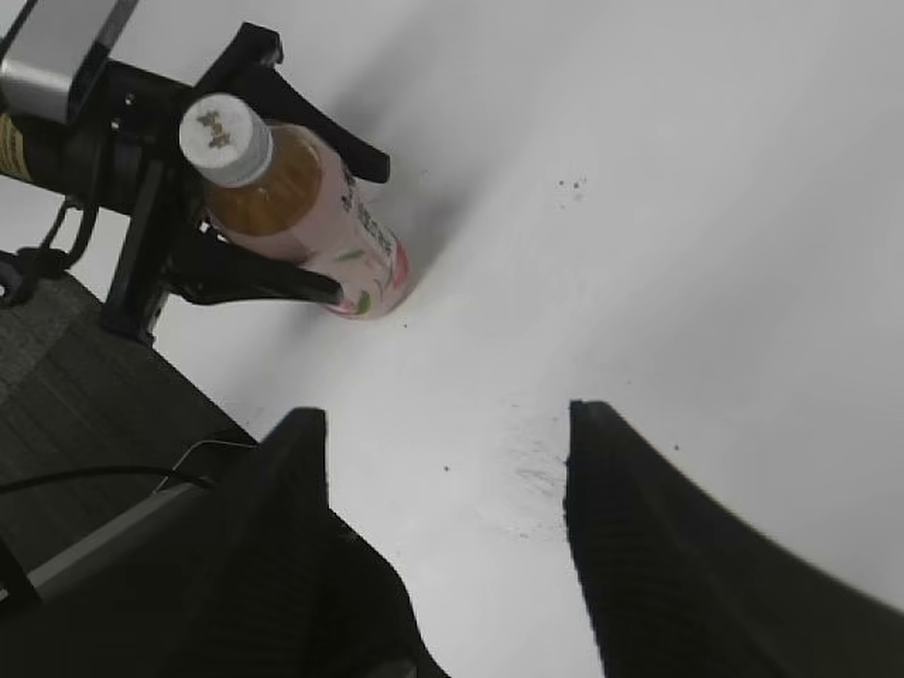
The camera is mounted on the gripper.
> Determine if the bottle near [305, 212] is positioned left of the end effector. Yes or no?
Yes
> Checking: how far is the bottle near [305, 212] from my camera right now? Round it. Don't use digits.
Twenty-nine centimetres
